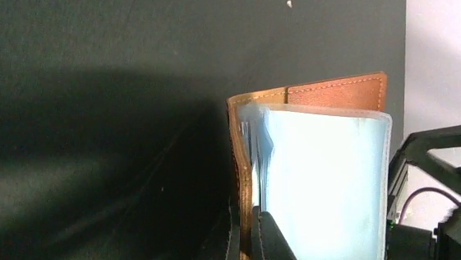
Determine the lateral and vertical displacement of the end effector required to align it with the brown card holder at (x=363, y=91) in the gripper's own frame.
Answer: right by 6.1 centimeters / up by 1.1 centimeters
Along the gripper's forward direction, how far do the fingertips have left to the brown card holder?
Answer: 8.5 centimeters
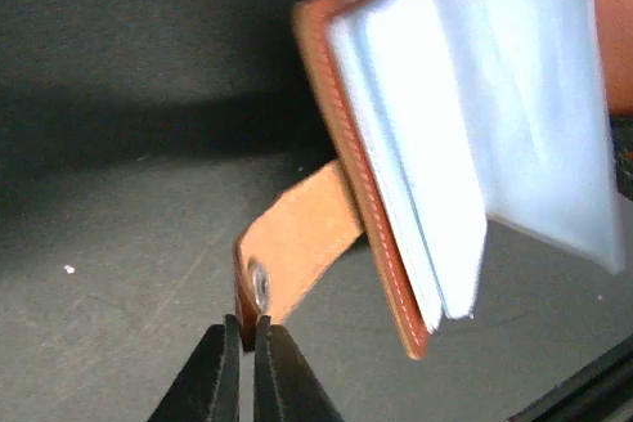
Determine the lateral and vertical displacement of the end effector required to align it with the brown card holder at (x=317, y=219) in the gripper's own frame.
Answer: right by 1.8 centimeters / up by 0.5 centimeters
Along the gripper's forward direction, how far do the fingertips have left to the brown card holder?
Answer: 4.0 centimeters
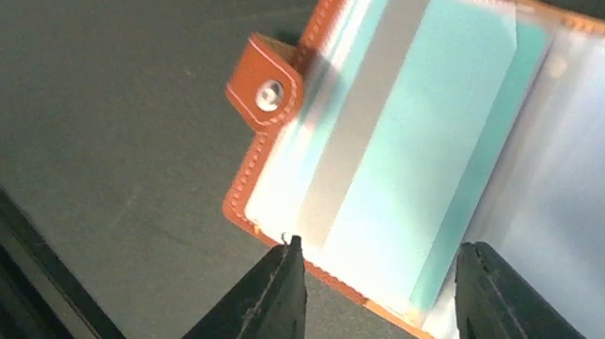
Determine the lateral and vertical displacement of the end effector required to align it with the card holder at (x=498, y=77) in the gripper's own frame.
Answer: right by 3.4 centimeters / up by 1.5 centimeters
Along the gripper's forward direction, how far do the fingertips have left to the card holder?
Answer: 5.9 centimeters
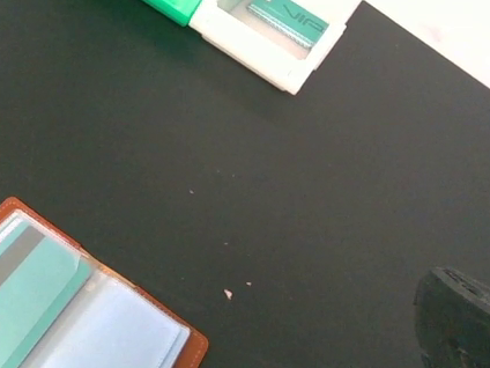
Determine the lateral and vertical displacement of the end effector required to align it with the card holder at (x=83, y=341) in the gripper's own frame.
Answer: left by 6.5 centimeters / down by 14.3 centimeters
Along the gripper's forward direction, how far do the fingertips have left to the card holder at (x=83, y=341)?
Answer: 10.5 centimeters
